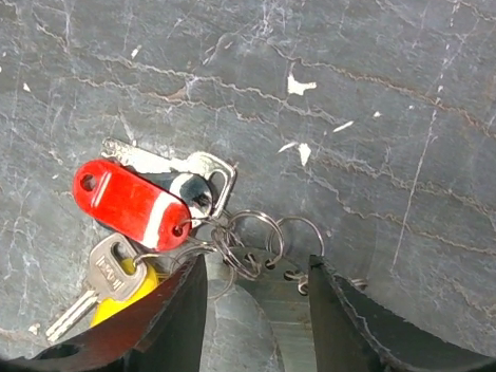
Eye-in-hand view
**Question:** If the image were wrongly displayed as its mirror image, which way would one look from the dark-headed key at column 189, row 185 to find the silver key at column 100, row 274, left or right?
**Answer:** right

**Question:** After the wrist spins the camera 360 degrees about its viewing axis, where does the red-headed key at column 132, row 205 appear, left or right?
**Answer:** left

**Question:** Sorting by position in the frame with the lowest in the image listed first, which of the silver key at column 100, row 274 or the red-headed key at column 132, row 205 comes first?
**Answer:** the silver key

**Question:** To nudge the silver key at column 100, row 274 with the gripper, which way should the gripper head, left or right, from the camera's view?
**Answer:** left

